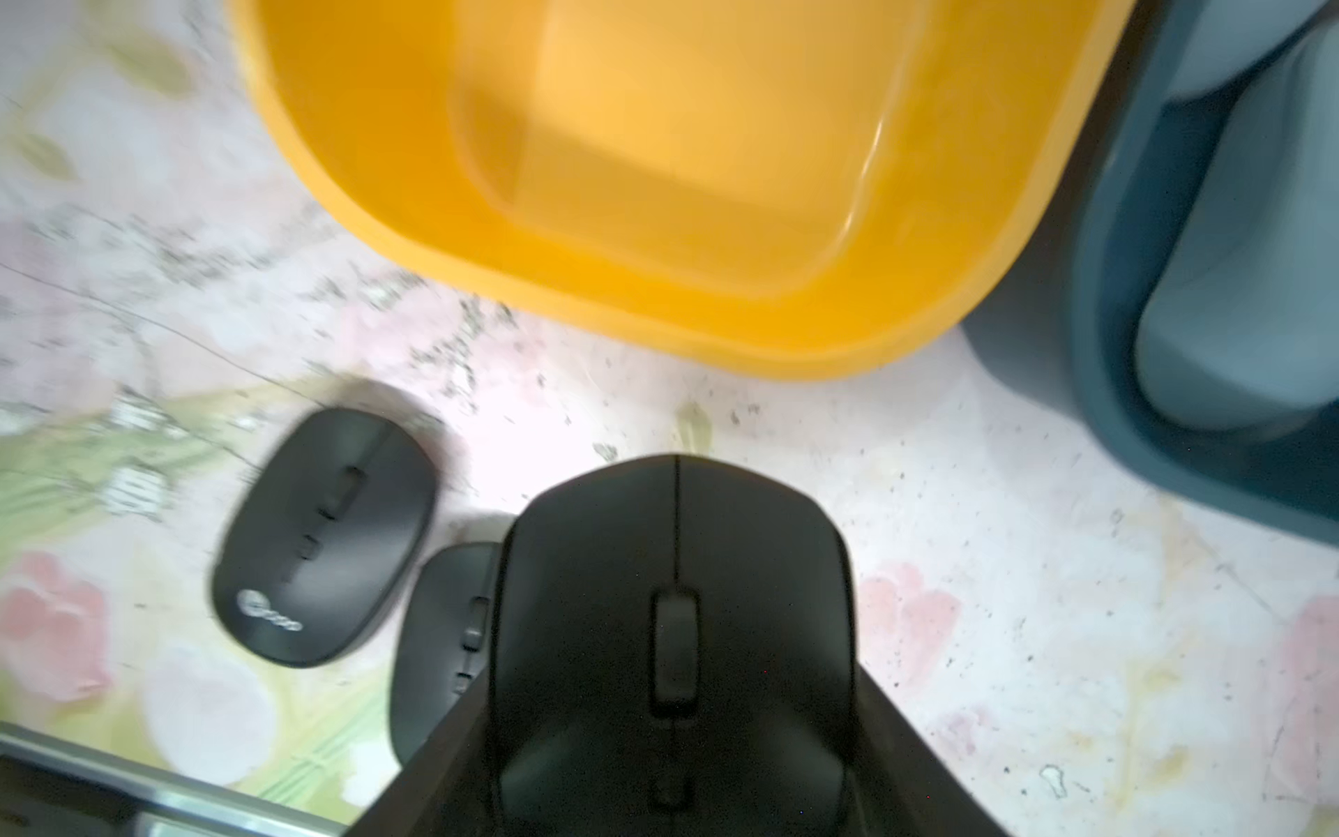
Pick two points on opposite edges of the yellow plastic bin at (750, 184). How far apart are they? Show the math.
Actual span ≈ 14.7 cm
Opposite edges: (310, 189), (1054, 189)
Span in pixels = 1054 − 310 = 744 px
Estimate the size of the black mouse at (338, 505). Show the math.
Actual span ≈ 8.6 cm
Opposite edges: (266, 657), (381, 418)
Span in pixels = √((381 − 266)² + (657 − 418)²) = 265 px
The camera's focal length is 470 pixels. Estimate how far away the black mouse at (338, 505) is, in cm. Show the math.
Distance from the camera = focal length × actual span / span in pixels = 470 × 8.6 / 265 = 15.3 cm
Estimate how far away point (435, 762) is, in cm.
6.7
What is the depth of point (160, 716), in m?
0.21
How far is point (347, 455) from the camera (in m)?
0.16
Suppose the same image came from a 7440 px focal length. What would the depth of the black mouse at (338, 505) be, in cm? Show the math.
Distance from the camera = focal length × actual span / span in pixels = 7440 × 8.6 / 265 = 241.4 cm
